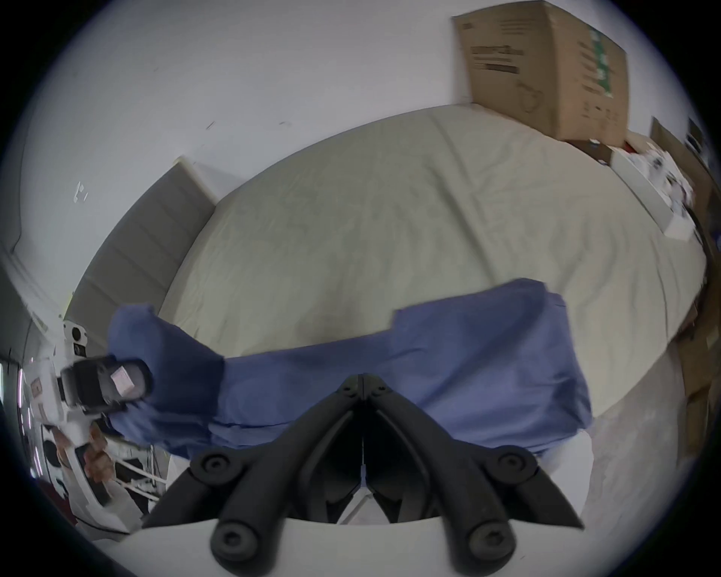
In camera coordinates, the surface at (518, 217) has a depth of 260 mm.
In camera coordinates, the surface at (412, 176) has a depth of 403 mm.
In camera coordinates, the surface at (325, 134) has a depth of 851 mm.
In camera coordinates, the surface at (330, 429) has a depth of 61 mm.
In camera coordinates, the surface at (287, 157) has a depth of 889 mm.
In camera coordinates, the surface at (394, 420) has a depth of 67 mm.
